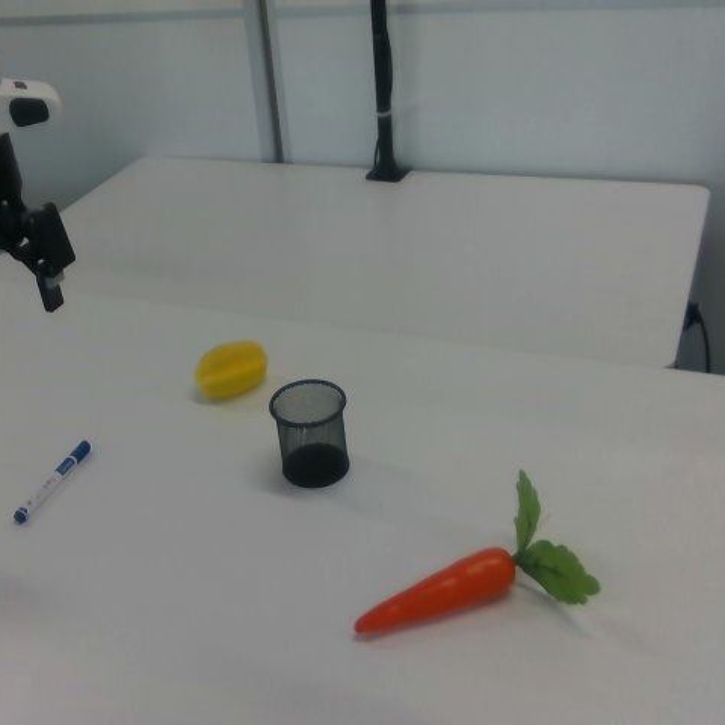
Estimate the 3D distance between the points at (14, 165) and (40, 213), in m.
0.053
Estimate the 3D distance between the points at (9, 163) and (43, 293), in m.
0.123
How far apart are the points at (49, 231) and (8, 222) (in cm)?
3.8
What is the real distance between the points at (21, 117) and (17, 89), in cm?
2.3
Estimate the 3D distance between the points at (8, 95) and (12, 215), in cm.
10.6
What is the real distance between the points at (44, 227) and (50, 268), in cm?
3.8
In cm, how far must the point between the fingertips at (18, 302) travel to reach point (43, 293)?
5.2
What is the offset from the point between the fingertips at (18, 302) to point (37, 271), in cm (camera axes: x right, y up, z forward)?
3.1, 2.6, -5.5
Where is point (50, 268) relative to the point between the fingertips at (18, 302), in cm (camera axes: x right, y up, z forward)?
4.6, 2.7, -6.6
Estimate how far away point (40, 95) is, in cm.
78.9
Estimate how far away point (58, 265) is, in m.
0.836
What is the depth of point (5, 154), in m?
0.812
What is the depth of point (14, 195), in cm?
82.7
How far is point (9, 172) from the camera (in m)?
0.819
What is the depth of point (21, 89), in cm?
79.1
